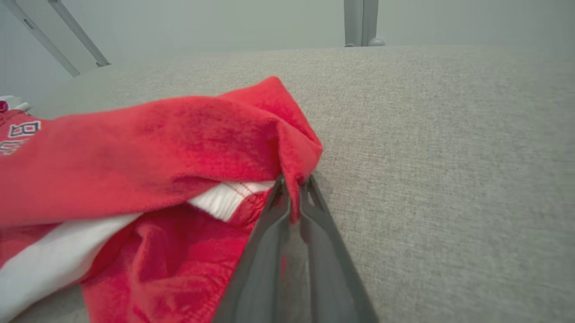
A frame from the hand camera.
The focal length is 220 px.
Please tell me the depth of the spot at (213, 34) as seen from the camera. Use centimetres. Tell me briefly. The spot at (213, 34) sits 62.5 cm from the camera.
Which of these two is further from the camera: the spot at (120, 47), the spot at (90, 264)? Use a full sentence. Comparing how far the spot at (120, 47) and the spot at (90, 264) are from the camera, the farther is the spot at (120, 47).
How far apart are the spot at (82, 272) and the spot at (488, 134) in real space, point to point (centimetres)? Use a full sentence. The distance separating the spot at (82, 272) and the spot at (488, 134) is roughly 22.3 cm.
